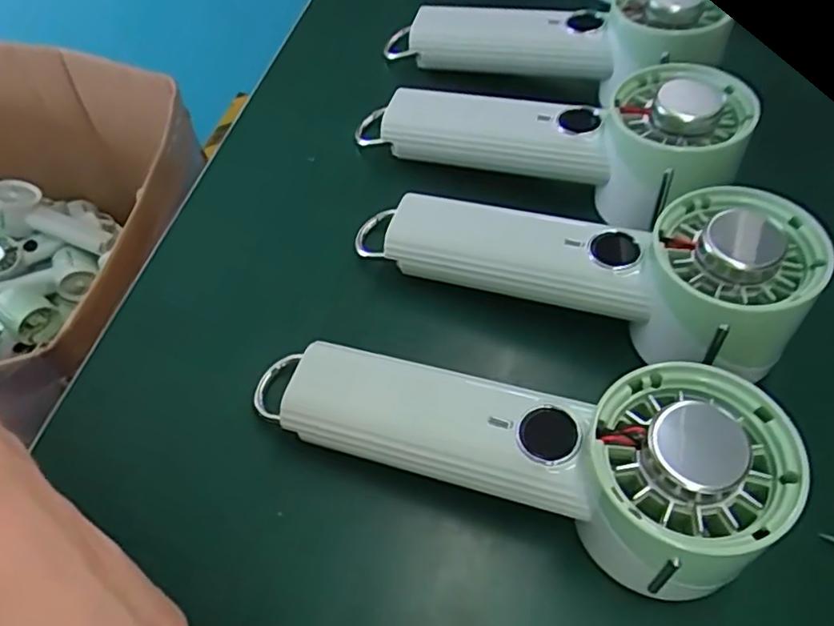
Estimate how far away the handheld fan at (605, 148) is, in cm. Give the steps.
Edge pixels: (354, 141), (760, 105)
Physical span ≈ 20.9 cm
Apparent span = √((760 - 354)² + (141 - 105)²) = 408 px
Focal length ≈ 630 px
Distance from the camera = focal length × physical span / apparent span = 630 × 20.9 / 408 = 32.3 cm
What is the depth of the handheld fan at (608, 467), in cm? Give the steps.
Edge pixels: (313, 341), (767, 550)
Physical span ≈ 18.8 cm
Apparent span = √((767 - 313)² + (550 - 341)²) = 500 px
Distance from the camera = focal length × physical span / apparent span = 630 × 18.8 / 500 = 23.7 cm
